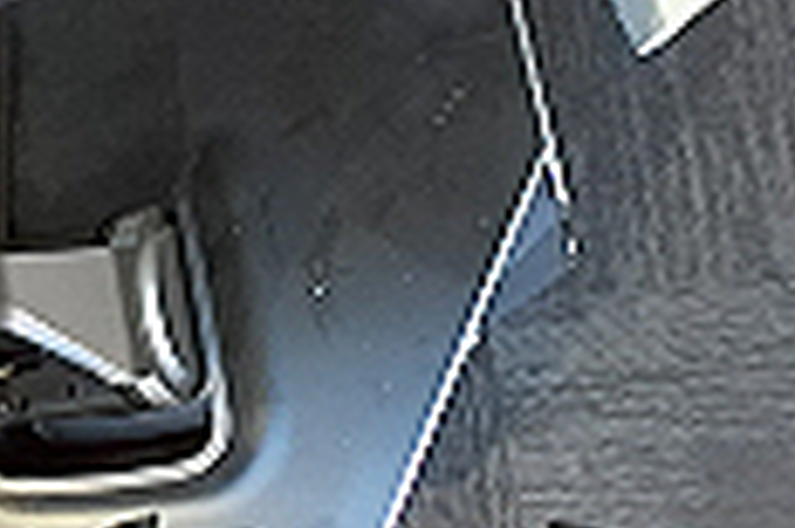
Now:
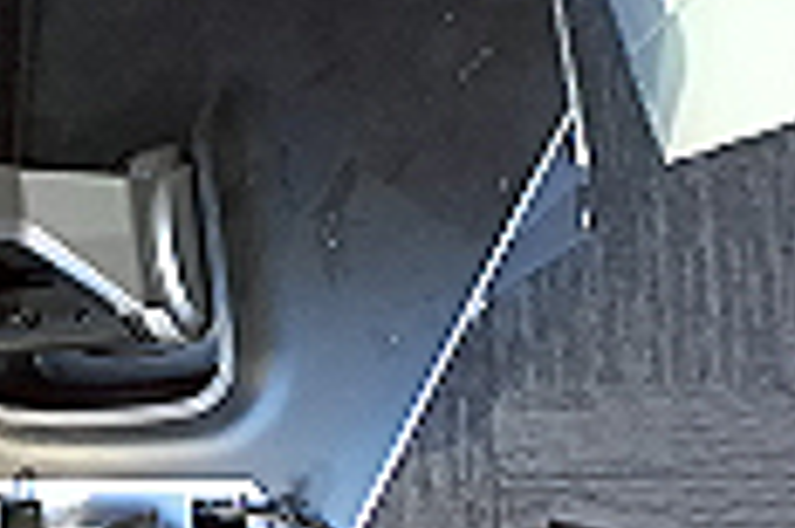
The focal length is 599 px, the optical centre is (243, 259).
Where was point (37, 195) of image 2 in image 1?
[21, 278]
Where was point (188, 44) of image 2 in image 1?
[165, 99]
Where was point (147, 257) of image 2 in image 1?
[133, 320]
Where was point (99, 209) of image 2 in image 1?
[83, 283]
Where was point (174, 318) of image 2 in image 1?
[167, 385]
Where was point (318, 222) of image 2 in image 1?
[305, 272]
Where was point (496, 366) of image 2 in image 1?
[498, 391]
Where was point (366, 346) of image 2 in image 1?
[362, 394]
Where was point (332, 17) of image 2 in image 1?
[305, 67]
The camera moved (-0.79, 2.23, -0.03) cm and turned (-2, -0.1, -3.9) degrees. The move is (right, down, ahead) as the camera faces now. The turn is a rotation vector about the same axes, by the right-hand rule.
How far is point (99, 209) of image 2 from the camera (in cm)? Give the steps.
In image 1: (83, 283)
Lens distortion: small
Corrected for the turn = (83, 283) rotated by (2, 0.1, 3.9) degrees = (84, 251)
Parallax in y = 251 - 209 = 42 px
Pixels from centre = 251 - 259 = -8 px
Depth = (focal length * move down - pixels from centre * move ahead) / parallax = (599 * 2.23 - (-8) * (-0.03)) / 42 = (1335.77 - 0.24) / 42 = 1335.53 / 42 = 31.8 cm
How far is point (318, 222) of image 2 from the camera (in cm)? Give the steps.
In image 1: (305, 272)
Lens distortion: small
Corrected for the turn = (305, 272) rotated by (2, 0.1, 3.9) degrees = (306, 255)
Parallax in y = 255 - 222 = 33 px
Pixels from centre = 255 - 259 = -4 px
Depth = (focal length * move down - pixels from centre * move ahead) / parallax = (599 * 2.23 - (-4) * (-0.03)) / 33 = (1335.77 - 0.12) / 33 = 1335.65 / 33 = 40.5 cm
